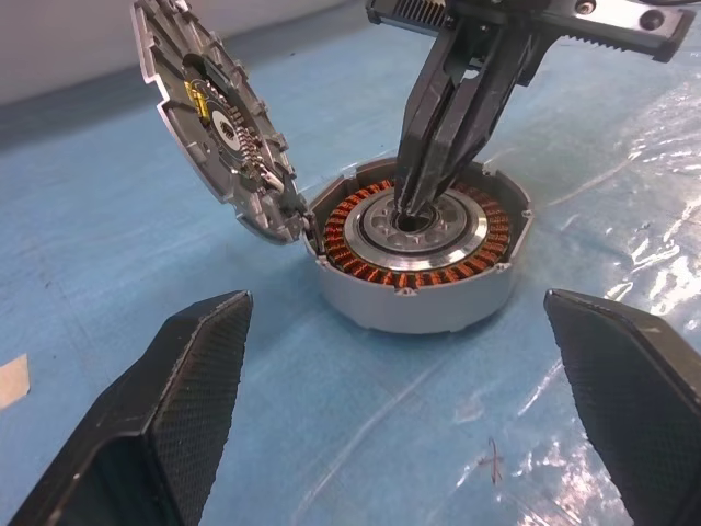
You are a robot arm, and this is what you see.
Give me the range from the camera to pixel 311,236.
Maybe 17.4 centimetres.
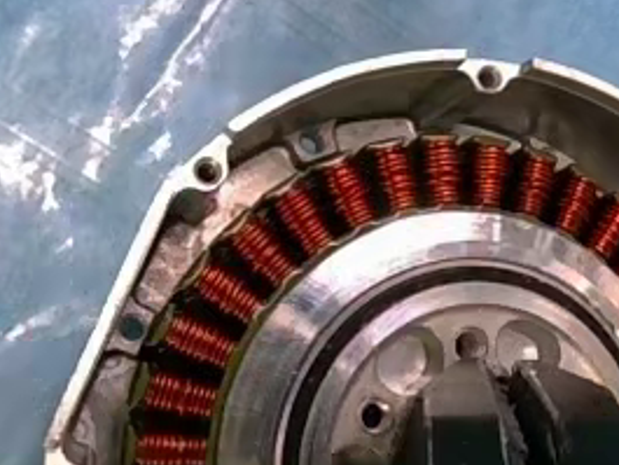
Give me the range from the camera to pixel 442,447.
Maybe 8.0 centimetres.
